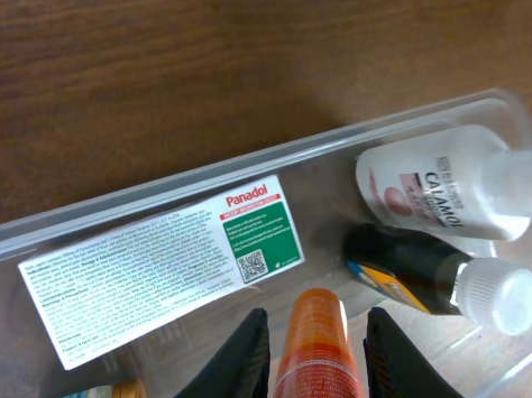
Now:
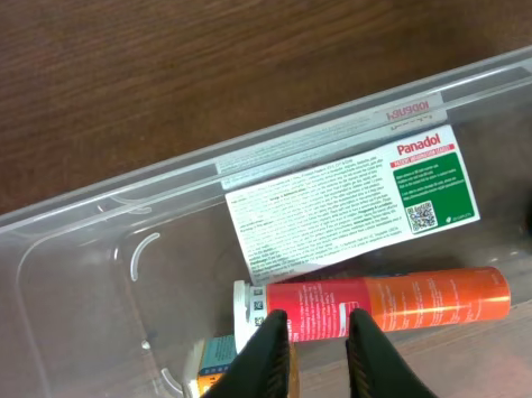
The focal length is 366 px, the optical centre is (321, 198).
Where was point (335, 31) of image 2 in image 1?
[158, 65]
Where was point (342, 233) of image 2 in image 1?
[172, 292]
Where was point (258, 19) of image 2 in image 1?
[59, 39]
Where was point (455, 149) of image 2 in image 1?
[281, 198]
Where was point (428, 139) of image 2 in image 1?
[256, 190]
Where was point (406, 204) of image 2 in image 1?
[237, 255]
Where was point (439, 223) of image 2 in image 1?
[269, 269]
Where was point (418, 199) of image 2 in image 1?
[248, 248]
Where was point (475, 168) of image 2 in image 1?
[301, 207]
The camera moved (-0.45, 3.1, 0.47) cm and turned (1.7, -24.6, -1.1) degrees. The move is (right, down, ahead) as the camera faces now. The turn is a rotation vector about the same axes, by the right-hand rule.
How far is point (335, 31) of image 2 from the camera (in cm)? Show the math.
Match in image 1: (158, 65)
Lens distortion: small
With the camera's turn undone = (158, 65) rotated by (-1.7, 24.6, 1.1) degrees = (328, 87)
Parallax in y = 87 − 31 = 56 px
Pixels from centre = 87 − 198 = -111 px
Depth = (focal length × move down − pixels from centre × move ahead) / parallax = (366 × 3.1 − (-111) × 0.47) / 56 = (1134.6 − (-52.17)) / 56 = 1186.77 / 56 = 21.2 cm
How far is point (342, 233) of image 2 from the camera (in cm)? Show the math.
Match in image 1: (172, 292)
Lens distortion: small
With the camera's turn undone = (172, 292) rotated by (-1.7, 24.6, 1.1) degrees = (334, 295)
Parallax in y = 295 − 233 = 62 px
Pixels from centre = 295 − 198 = 97 px
Depth = (focal length × move down − pixels from centre × move ahead) / parallax = (366 × 3.1 − 97 × 0.47) / 62 = (1134.6 − 45.59) / 62 = 1089.01 / 62 = 17.6 cm
